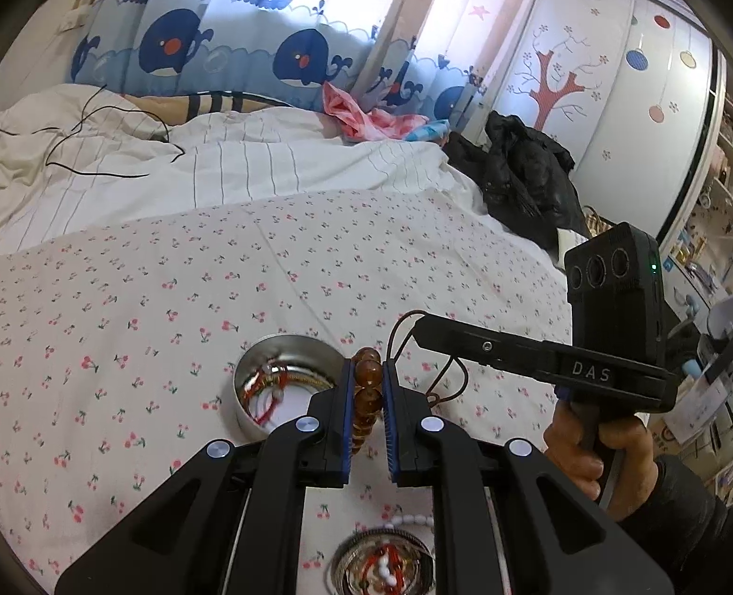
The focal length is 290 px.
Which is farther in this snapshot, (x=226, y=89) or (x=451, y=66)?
(x=451, y=66)

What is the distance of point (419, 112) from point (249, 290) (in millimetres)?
1182

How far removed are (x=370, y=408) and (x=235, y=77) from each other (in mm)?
1019

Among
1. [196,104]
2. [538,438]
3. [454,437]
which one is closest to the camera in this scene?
[454,437]

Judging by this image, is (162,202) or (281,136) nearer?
(162,202)

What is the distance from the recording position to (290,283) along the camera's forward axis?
34.2 cm

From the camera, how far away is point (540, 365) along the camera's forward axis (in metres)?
0.11

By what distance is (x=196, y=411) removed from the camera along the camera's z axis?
7.63 inches

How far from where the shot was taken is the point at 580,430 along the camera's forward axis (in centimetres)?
12.8

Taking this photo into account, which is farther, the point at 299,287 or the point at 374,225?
the point at 374,225

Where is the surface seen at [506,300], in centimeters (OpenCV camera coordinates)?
(23.7, 0.6, 45.3)

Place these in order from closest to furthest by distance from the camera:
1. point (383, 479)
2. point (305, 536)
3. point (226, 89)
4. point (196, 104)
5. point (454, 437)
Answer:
point (454, 437), point (305, 536), point (383, 479), point (196, 104), point (226, 89)

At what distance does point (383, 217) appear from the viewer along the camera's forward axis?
52.2cm

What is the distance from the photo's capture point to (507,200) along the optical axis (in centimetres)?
77.0

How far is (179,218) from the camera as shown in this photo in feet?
1.16

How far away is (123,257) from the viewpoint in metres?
0.26

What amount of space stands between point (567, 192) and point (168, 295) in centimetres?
109.6

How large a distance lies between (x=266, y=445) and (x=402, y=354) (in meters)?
0.25

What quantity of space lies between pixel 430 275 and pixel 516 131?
0.82m

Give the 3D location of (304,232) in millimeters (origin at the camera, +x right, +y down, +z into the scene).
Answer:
(-93, -97, 422)

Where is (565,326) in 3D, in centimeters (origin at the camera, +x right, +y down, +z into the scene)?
(37.9, 5.5, 45.9)

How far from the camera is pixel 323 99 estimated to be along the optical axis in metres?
0.81

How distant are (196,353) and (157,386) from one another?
0.172 ft
